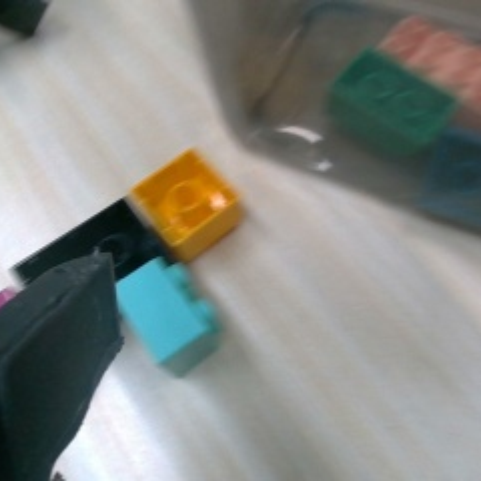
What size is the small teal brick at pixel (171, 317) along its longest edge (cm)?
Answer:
3.7 centimeters
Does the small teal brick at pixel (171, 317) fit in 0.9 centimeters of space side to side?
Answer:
nope
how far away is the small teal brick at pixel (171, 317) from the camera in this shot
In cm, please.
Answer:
14.0 centimeters
